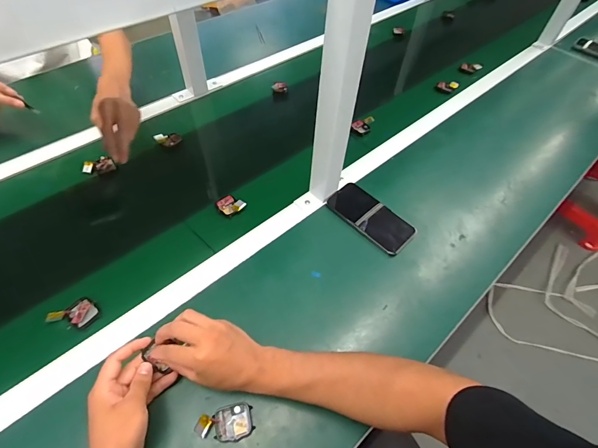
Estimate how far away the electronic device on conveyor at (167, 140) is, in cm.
72.1
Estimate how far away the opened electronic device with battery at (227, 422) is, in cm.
42.4
